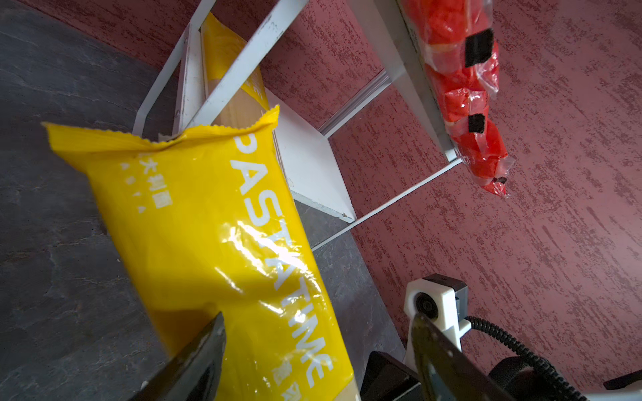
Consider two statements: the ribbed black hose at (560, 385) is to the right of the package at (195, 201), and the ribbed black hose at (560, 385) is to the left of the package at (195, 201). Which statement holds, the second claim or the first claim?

the first claim

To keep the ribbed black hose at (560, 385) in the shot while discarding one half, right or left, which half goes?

left

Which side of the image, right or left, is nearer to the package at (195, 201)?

left

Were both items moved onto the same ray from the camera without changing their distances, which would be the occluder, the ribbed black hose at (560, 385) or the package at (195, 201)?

the package

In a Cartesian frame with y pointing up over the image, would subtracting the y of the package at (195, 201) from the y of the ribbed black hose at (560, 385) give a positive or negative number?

negative

